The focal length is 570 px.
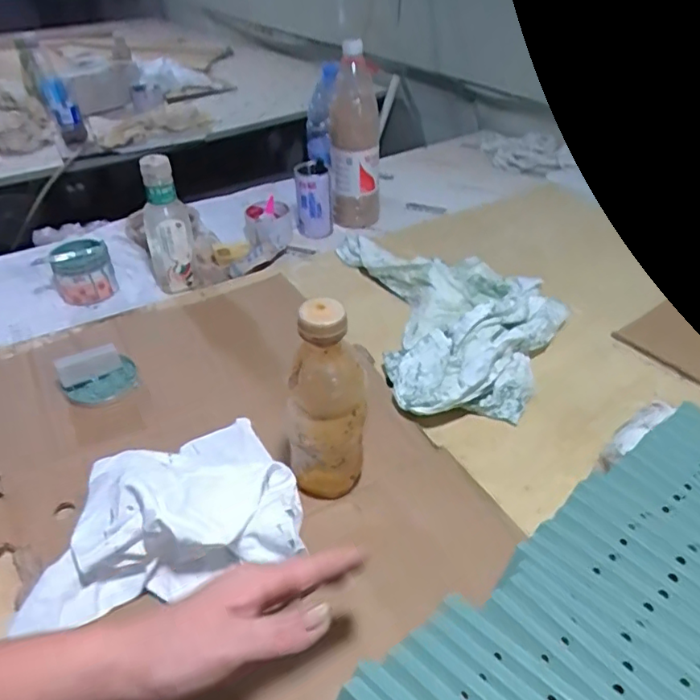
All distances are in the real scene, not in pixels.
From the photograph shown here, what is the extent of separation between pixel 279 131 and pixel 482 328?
4.842 feet

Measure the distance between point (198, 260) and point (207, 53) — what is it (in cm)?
169.2

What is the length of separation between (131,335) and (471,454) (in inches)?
19.34

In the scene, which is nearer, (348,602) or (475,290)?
(348,602)

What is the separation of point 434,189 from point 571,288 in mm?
449

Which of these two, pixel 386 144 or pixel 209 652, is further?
pixel 386 144

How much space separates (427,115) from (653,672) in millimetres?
1559

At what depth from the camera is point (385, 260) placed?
0.865 metres

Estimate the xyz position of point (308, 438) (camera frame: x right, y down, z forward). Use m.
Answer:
(-0.037, 0.078, 0.503)

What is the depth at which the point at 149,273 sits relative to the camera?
964 mm

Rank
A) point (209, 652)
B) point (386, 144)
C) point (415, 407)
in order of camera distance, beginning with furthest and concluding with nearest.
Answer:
point (386, 144)
point (415, 407)
point (209, 652)

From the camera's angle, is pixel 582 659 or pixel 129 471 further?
pixel 129 471

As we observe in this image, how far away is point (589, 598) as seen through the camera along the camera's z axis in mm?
330

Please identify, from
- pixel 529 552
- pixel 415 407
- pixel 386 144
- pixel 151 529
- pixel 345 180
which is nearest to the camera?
pixel 529 552

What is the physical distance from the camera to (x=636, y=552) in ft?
1.165

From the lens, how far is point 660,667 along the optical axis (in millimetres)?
300

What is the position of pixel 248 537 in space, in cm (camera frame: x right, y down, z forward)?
(-8.5, 15.6, 47.3)

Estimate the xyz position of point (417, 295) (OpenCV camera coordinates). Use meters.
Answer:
(0.099, -0.079, 0.821)

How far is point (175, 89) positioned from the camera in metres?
1.617

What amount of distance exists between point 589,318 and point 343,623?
567 mm

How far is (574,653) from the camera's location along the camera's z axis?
0.305 m

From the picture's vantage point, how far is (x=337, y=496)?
56.9 centimetres

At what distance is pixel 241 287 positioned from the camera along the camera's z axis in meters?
0.883
